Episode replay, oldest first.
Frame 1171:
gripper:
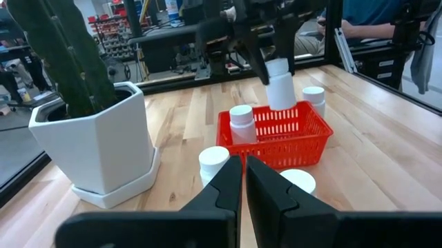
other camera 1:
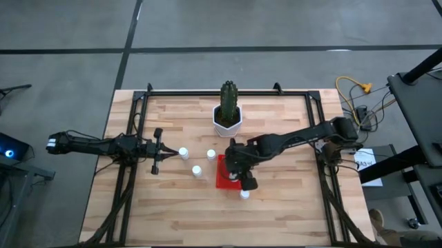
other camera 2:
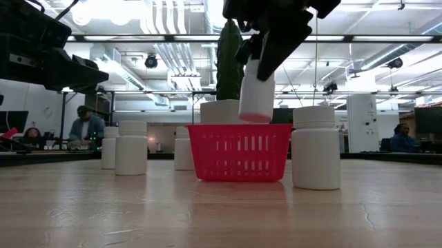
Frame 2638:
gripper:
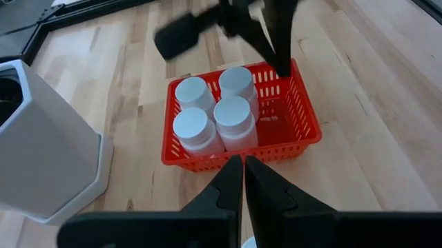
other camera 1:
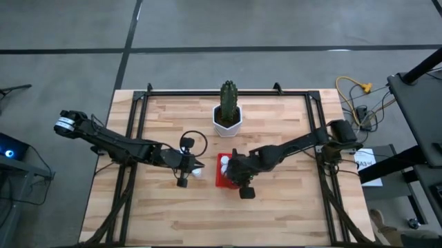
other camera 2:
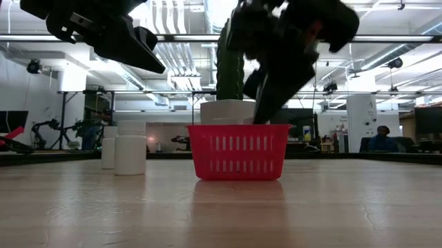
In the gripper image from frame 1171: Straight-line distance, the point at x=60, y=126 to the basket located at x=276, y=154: 27.6 cm.
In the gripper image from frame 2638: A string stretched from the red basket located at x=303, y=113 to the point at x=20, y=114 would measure 26.2 cm.
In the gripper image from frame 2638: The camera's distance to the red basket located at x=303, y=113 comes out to 24.0 cm.
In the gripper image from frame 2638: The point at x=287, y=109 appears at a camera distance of 28.8 cm.
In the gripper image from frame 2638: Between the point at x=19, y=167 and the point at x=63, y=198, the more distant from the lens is the point at x=63, y=198.
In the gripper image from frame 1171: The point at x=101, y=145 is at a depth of 28.1 cm.
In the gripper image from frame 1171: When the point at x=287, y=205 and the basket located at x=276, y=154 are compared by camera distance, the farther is the basket located at x=276, y=154.
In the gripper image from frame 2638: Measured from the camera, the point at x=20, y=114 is 18.6 cm away.
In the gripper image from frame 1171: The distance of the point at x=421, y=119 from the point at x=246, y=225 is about 36.4 cm.
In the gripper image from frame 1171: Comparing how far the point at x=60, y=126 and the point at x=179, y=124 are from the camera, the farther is the point at x=179, y=124.
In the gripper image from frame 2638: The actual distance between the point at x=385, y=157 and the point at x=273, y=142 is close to 12.7 cm.
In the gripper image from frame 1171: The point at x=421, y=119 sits 38.4 cm from the camera.
